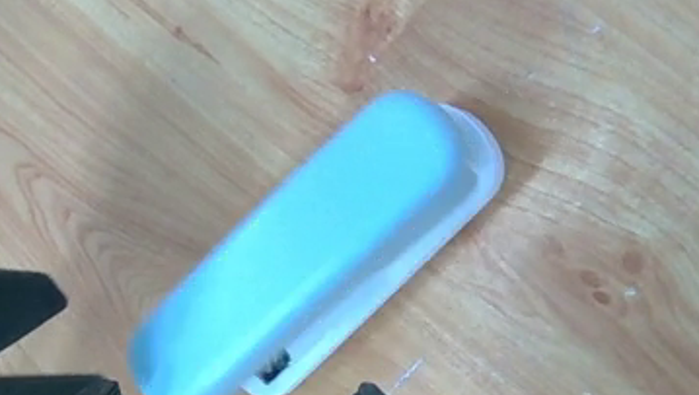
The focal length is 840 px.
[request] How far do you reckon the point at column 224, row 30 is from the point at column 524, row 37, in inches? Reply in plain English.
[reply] distance from the point at column 224, row 30 to the point at column 524, row 37 is roughly 3.7in
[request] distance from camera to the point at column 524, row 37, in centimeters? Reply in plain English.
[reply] The point at column 524, row 37 has a depth from the camera of 21.8cm.
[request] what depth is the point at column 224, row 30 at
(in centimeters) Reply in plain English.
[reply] The point at column 224, row 30 sits 26.2cm from the camera.
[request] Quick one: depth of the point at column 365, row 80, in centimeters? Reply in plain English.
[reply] The distance between the lens and the point at column 365, row 80 is 24.0cm.
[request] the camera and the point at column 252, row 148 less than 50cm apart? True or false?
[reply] True
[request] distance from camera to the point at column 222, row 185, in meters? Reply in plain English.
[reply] In camera coordinates, the point at column 222, row 185 has a depth of 0.265m.
